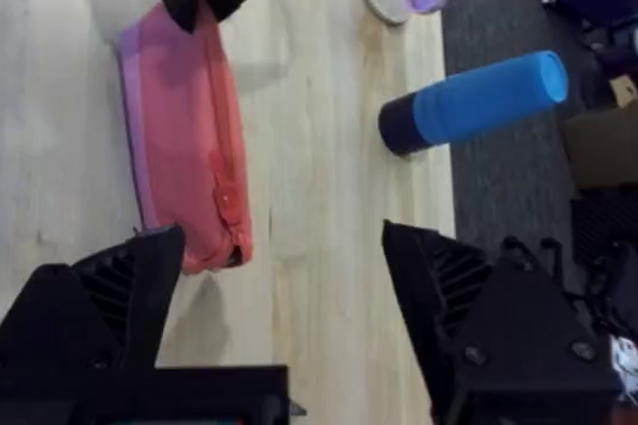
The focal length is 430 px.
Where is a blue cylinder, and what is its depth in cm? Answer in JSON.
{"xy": [477, 99], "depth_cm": 45.4}
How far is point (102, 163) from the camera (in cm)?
36.5
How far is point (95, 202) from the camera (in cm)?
35.8
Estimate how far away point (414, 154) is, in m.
0.59
